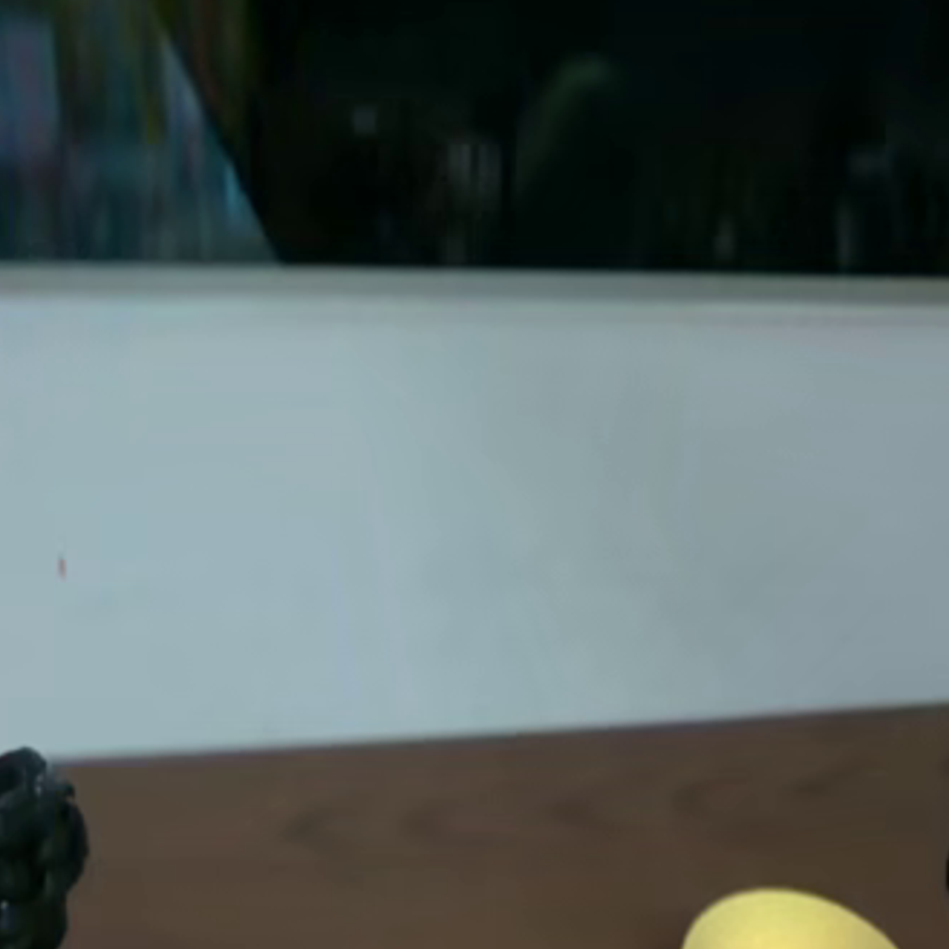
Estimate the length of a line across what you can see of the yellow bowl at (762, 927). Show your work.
Real size ~ 11.0 cm
Edge pixels: (685, 943), (889, 943)
Apparent size = 889 - 685 = 204 px
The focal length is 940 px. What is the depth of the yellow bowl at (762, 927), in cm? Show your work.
Depth = focal length * real size / apparent size = 940 * 11.0 / 204 = 50.7 cm
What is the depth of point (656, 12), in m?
0.636
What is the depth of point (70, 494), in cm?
67.4
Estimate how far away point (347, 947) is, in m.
0.575
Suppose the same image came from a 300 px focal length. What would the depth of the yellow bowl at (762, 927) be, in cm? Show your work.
Depth = focal length * real size / apparent size = 300 * 11.0 / 204 = 16.2 cm
